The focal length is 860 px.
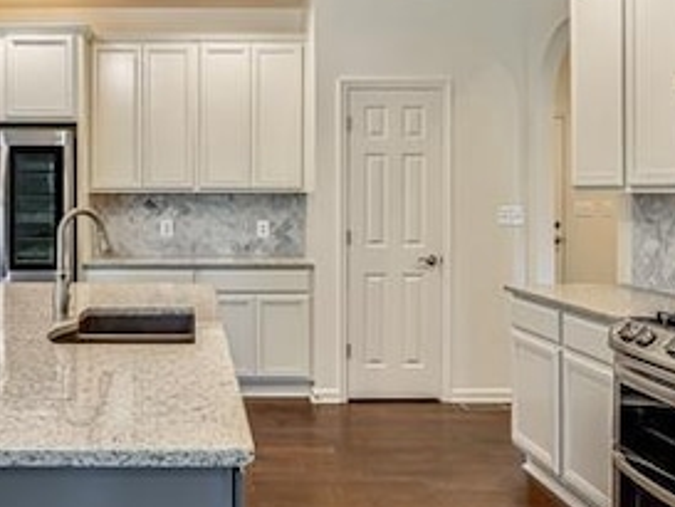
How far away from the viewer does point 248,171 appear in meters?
5.80

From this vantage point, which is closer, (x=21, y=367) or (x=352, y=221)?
(x=21, y=367)

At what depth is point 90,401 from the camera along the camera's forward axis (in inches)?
60.6

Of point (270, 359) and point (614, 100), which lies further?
point (270, 359)

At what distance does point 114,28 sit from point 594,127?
344cm

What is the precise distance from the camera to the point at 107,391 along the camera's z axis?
163 centimetres

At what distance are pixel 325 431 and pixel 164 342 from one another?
9.16 ft

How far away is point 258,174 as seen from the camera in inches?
229

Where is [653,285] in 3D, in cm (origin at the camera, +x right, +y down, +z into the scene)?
(141, 14, 423)

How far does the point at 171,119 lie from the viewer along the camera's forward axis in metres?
5.71

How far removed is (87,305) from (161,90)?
10.0 feet

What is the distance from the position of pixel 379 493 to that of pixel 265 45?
3.15m

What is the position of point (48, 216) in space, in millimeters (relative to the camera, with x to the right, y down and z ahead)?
(-1813, -232, 5190)

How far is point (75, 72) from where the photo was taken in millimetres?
5300

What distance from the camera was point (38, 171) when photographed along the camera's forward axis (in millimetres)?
5208

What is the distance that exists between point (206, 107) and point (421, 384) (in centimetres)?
232

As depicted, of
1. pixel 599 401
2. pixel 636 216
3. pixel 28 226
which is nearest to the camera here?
pixel 599 401

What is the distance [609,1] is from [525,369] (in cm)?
167

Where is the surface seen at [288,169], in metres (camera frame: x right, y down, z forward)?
(-0.35, -0.57, 5.83)

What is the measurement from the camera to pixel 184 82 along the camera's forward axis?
5.71m

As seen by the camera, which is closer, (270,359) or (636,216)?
(636,216)

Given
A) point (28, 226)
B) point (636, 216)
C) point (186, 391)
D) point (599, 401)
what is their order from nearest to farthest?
point (186, 391), point (599, 401), point (636, 216), point (28, 226)

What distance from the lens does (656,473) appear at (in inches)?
115
